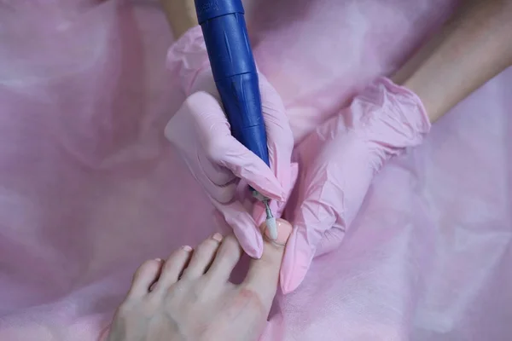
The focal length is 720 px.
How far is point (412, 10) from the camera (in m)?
0.498
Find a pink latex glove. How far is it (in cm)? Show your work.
Location: (222, 147)
Opposite edges: (181, 38), (261, 253)
Apparent size = √((261 − 181)² + (253 − 38)²) = 229 px
Actual size ≈ 13.9 cm
Depth = focal length × actual size ÷ apparent size = 720 × 13.9 ÷ 229 = 43.7 cm
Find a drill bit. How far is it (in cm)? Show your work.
Location: (269, 216)
Opposite edges: (257, 191), (276, 239)
Apparent size = √((276 − 257)² + (239 − 191)²) = 52 px
Actual size ≈ 3.0 cm
Depth = focal length × actual size ÷ apparent size = 720 × 3.0 ÷ 52 = 41.5 cm
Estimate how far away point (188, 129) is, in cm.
43.5
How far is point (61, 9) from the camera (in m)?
0.541
